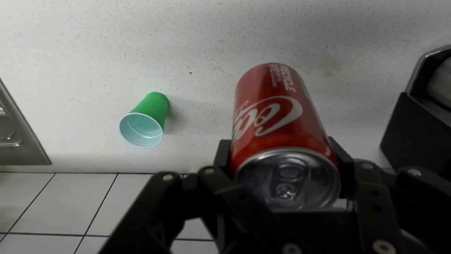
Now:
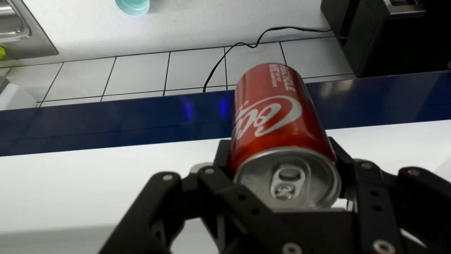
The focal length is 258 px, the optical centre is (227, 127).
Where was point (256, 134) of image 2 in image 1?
moved
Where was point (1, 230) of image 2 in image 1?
out of view
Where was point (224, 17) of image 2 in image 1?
hidden
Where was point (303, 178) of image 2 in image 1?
moved
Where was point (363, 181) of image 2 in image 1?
on the gripper
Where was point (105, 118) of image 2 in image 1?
out of view
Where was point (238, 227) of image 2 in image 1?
on the gripper
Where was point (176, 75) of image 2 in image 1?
hidden
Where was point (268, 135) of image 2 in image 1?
moved
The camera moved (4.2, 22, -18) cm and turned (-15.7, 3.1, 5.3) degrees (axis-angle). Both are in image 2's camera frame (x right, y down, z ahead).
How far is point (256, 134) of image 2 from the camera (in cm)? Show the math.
Same point in image 1: it moved, so can't triangulate
Depth by eye ≈ 13.0 cm
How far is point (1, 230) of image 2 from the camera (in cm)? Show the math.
Same point in image 1: out of view, so can't triangulate
Depth by eye ≈ 45.7 cm
